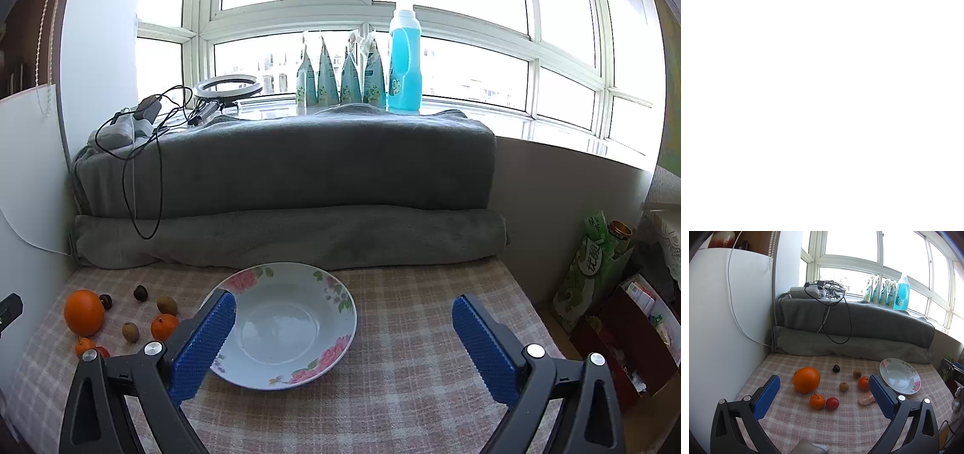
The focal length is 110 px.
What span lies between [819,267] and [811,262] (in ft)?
0.323

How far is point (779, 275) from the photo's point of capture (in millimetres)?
362

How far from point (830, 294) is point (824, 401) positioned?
57.6 centimetres

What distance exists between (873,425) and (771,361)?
376mm

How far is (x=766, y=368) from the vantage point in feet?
1.040

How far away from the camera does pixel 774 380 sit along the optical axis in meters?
0.092

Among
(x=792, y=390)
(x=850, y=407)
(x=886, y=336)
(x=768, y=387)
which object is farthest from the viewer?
(x=886, y=336)

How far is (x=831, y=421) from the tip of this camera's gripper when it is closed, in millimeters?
148

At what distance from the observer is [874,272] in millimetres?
832

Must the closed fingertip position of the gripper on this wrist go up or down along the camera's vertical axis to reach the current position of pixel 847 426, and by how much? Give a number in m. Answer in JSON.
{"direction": "down", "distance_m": 0.144}

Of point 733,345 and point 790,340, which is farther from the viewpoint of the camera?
point 790,340

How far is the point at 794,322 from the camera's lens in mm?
414

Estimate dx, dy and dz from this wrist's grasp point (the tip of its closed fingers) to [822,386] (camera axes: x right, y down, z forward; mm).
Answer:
(-6, 83, 151)

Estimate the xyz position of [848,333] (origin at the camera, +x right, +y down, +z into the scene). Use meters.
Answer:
(0.094, -0.047, 0.412)

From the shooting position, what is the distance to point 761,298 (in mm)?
298

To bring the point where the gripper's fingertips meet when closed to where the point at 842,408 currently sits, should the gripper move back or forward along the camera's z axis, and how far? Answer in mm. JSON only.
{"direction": "forward", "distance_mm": 91}

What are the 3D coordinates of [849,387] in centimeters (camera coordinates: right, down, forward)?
(7.3, 12.2, 28.3)

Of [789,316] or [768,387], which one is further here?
[789,316]

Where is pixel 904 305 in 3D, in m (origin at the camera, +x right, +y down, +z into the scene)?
(0.591, -0.290, 0.574)

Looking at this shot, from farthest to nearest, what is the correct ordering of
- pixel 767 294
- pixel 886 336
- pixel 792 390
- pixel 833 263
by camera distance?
pixel 833 263
pixel 886 336
pixel 767 294
pixel 792 390

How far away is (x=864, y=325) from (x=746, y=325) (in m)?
0.415

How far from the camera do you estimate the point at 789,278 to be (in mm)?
463

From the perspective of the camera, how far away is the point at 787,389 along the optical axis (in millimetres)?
261

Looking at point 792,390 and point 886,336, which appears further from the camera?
point 886,336

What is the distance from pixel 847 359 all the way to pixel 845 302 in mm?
214

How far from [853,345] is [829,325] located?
0.392 feet

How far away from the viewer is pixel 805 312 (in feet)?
1.287
